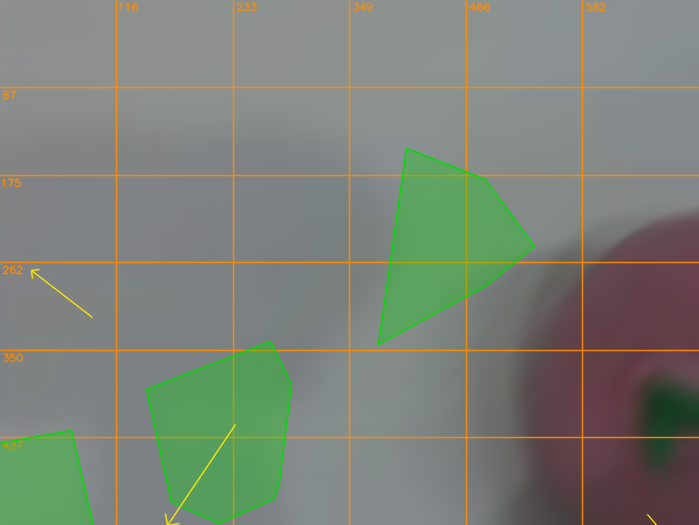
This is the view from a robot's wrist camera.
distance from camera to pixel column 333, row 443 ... 28.1 cm
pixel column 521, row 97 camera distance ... 31.6 cm
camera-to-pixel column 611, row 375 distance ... 26.3 cm
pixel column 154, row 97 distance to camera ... 30.1 cm
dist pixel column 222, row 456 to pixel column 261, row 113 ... 6.8 cm
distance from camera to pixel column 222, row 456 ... 27.7 cm
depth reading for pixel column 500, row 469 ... 28.5 cm
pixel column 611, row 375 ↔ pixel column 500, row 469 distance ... 3.3 cm
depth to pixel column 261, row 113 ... 30.4 cm
